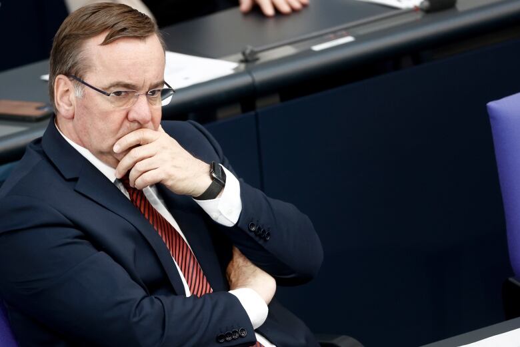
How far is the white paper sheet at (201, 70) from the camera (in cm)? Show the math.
Endpoints: (165, 54), (237, 66)
True size ≈ 13.8 cm
Size in the image = √((237 - 165)² + (66 - 54)²) = 73 px
Focal length ≈ 4080 px
Distance from the camera = focal length × true size / size in the image = 4080 × 13.8 / 73 = 771.3 cm
